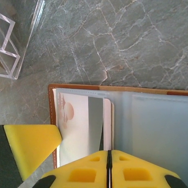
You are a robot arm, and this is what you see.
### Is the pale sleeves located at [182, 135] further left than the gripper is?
no

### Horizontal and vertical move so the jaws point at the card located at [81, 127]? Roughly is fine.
left by 0.02 m; up by 0.01 m

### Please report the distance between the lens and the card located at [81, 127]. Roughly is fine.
0.11 m

